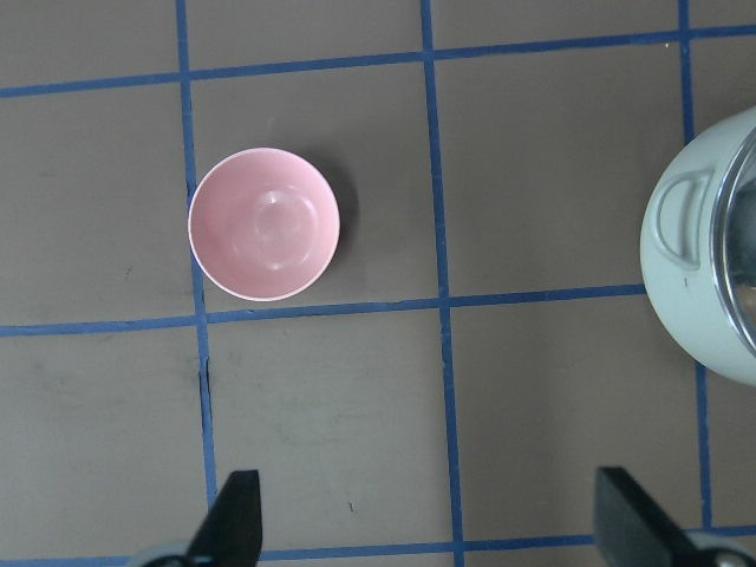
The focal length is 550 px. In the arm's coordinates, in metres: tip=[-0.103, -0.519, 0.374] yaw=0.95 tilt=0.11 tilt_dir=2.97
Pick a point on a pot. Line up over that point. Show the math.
Pot: at (697, 273)
Going straight down, the gripper lands at: (413, 342)
Gap right in the picture ≈ 0.212 m
Gap up in the picture ≈ 0.062 m
Picture right, in the arm's axes = (cos(yaw), sin(yaw)) = (cos(0.95), sin(0.95)) = (0.582, 0.813)
Picture up, in the arm's axes = (-sin(yaw), cos(yaw)) = (-0.813, 0.582)
Move = gap right × picture right + gap up × picture up = 0.212 × (0.582, 0.813) + 0.062 × (-0.813, 0.582) = (0.073, 0.208) m
Target = tip + move = (-0.103, -0.519) + (0.073, 0.208) = (-0.030, -0.311) m
Length of the move = √(0.073² + 0.208²) = 0.220 m
Already lined up (within 0.02 m)? 0.220 ≥ 0.02, so no
